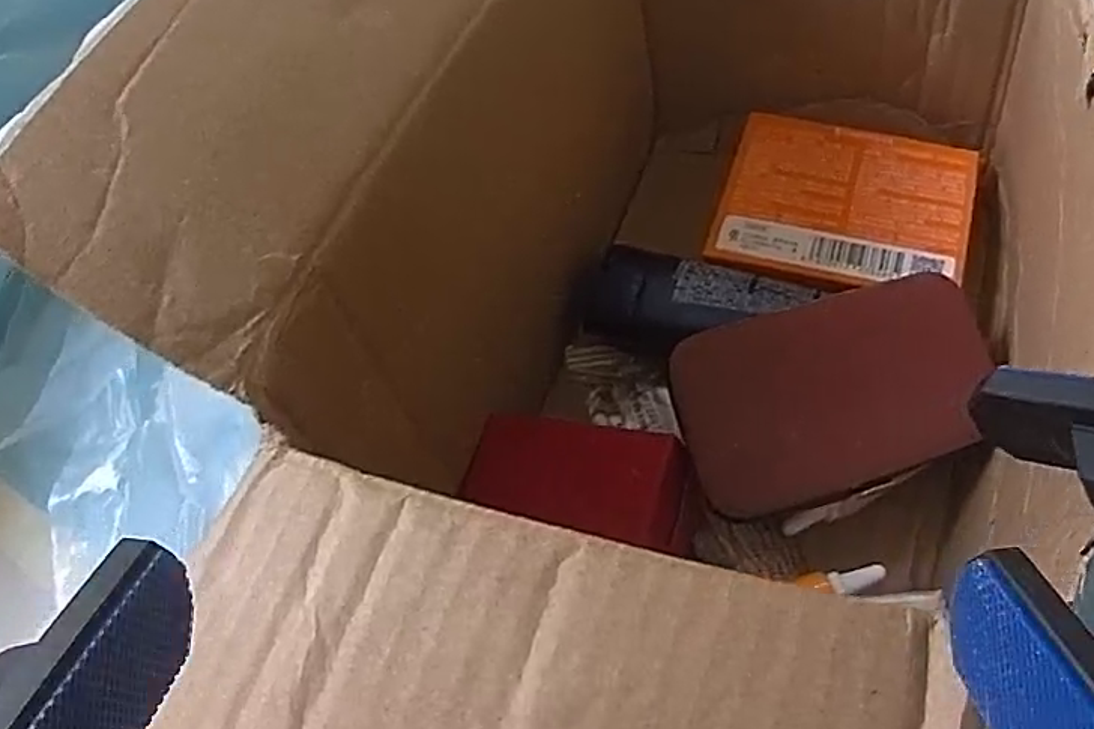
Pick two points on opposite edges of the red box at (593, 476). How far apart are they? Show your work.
Physical span ≈ 7.0 cm
Edges: (475, 450), (691, 499)
Apparent span = √((691 − 475)² + (499 − 450)²) = 221 px
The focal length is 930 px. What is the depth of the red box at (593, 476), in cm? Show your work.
Depth = focal length × physical span / apparent span = 930 × 7.0 / 221 = 29.5 cm
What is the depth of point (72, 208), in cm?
18.4
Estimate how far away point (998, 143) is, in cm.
34.4
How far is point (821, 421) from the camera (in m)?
0.277
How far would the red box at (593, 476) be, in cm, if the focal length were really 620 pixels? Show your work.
Depth = focal length × physical span / apparent span = 620 × 7.0 / 221 = 19.6 cm
